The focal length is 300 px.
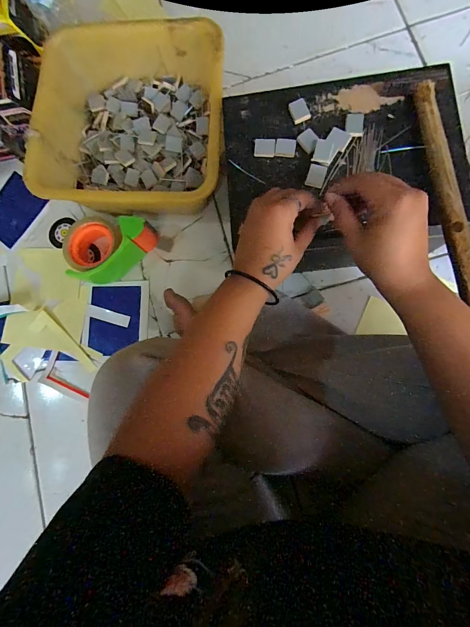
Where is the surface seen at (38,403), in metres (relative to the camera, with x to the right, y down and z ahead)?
(-0.329, 0.151, 0.502)

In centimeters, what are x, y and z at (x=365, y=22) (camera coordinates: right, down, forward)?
(22.8, -50.9, 52.6)

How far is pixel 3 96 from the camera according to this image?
1.462ft

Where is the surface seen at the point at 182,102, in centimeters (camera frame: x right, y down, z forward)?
(-8.5, -34.1, 48.6)

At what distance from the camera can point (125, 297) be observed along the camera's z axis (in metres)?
0.52

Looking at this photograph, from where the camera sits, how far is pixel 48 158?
0.44m

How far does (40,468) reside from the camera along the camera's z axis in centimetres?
49.9

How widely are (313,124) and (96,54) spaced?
370mm

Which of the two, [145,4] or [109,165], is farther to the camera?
[145,4]

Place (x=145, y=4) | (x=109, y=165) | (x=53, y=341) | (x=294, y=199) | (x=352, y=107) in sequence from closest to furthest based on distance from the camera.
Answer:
1. (x=294, y=199)
2. (x=352, y=107)
3. (x=109, y=165)
4. (x=53, y=341)
5. (x=145, y=4)

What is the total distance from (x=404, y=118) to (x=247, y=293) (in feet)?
0.96

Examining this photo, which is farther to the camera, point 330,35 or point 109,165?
point 330,35

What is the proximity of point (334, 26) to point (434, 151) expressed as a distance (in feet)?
1.26

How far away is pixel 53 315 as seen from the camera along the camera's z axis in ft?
1.72

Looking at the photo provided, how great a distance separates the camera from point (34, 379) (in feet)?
1.68

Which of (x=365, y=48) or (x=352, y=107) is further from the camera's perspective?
(x=365, y=48)

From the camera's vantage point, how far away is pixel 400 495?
0.30 m

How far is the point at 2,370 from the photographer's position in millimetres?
520

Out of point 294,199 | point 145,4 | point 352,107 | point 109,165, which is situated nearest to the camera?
point 294,199

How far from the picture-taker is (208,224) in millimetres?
515

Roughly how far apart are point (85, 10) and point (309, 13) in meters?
0.43

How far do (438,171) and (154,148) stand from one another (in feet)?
1.26

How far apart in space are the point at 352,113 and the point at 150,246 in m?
0.35
